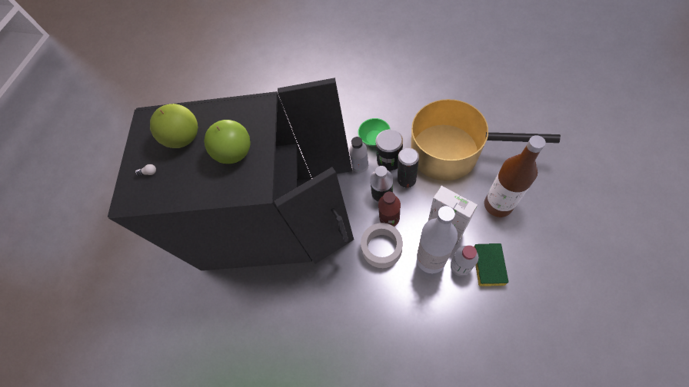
- Which is the far one, the point at (492,87) or the bulb at (146,170)?
- The point at (492,87).
- ok so the point at (379,61) and the point at (422,211), which one is further away from the camera in this shot
- The point at (379,61).
- I want to know how far the point at (614,221) is from the bulb at (146,170). Answer in centimetres.
- 110.0 cm.
- which one is more distant the point at (612,378) or the point at (307,173)
- The point at (307,173).
